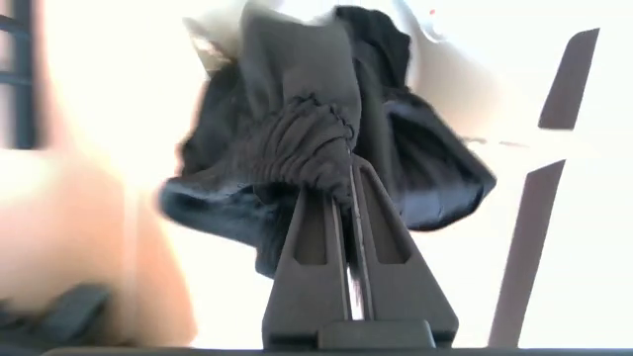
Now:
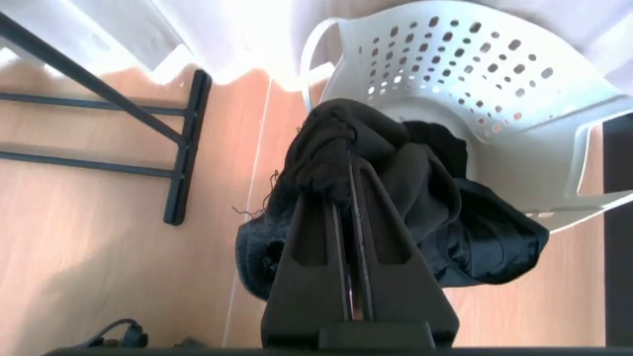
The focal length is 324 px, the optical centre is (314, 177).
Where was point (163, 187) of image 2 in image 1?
[1, 98]
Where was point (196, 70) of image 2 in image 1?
out of view
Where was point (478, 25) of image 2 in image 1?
out of view
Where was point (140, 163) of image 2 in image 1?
out of view
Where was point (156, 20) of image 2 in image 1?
out of view
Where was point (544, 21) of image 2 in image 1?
out of view
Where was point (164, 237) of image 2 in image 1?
[22, 168]
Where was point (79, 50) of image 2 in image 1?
out of view
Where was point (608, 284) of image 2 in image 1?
[527, 195]
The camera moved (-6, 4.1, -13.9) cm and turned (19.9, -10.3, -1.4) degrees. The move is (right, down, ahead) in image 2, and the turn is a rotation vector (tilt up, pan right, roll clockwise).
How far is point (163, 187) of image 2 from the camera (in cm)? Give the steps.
Match in image 1: (1, 98)
Lens distortion: small
Corrected for the turn = (1, 98) rotated by (-19.9, 10.3, 1.4) degrees = (104, 209)
Shift in x = 104 - 163 = -59 px
Pixels from centre = 104 - 314 = -210 px
Depth = (focal length * move right - pixels from centre * move ahead) / shift = (324 * (-6) - (-210) * (-13.9)) / (-59) = (-1944 - 2919) / (-59) = -4863 / (-59) = 82.4 cm
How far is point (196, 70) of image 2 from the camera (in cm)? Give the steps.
Match in image 1: out of view, so can't triangulate
Depth by eye ~ 83.9 cm
